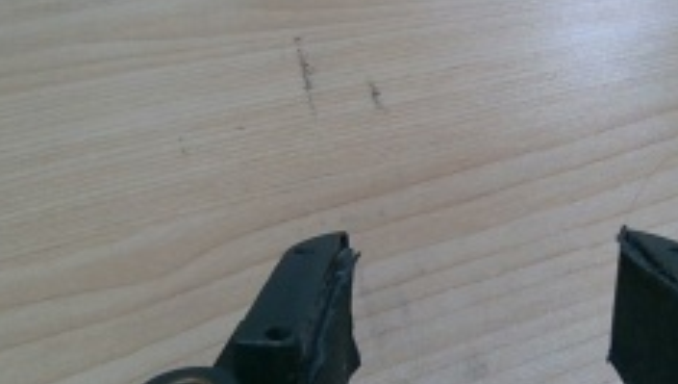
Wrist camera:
- How much distance separates the camera from pixel column 353, row 174, in mm?
- 190 millimeters
- Please report the distance between the lens and pixel column 607, row 284. (in mm)
- 154 millimeters
- Need the closer of pixel column 520, row 330 and pixel column 636, row 145 to the camera.
- pixel column 520, row 330
- Along the viewing direction, how far away is pixel column 512, row 85, in mm?
- 207 millimeters
- Need depth of pixel column 402, row 168 from the camera. (in mm)
- 189 millimeters
- How far does pixel column 87, row 131 lie from the point of view of this shot, in mm?
- 217 millimeters
